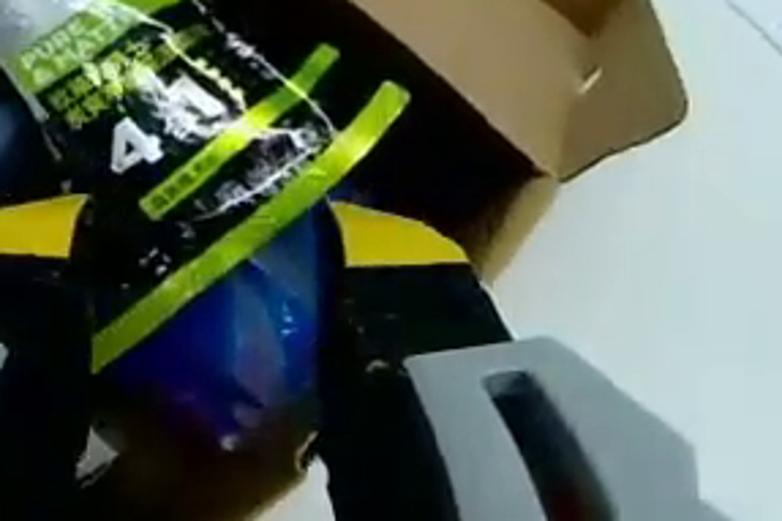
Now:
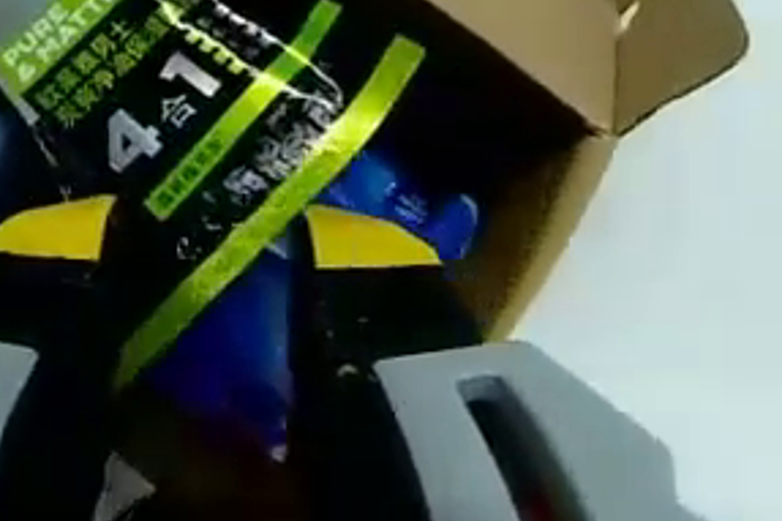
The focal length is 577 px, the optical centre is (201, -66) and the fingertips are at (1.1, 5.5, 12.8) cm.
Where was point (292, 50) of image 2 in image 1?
[292, 85]
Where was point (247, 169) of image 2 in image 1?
[238, 183]
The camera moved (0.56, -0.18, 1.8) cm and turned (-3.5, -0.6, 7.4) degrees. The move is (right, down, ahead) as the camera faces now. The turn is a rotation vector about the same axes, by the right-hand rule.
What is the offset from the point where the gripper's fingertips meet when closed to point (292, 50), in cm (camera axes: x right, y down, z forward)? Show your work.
Match in image 1: (292, 85)
Lens distortion: too large to triangulate
Depth by eye ≈ 13.8 cm
Right of the camera = (x - centre x) * depth / focal length = (292 - 201) * 13.8 / 577 = 2.2 cm
Down from the camera = (y - centre y) * depth / focal length = (50 - (-66)) * 13.8 / 577 = 2.8 cm
From the fingertips = (right, down, depth) - fingertips = (2.2, 2.8, 13.8) - (1.1, 5.5, 12.8) = (1.1, -2.7, 1.0) cm
Would the fingertips close on that exact spot? no
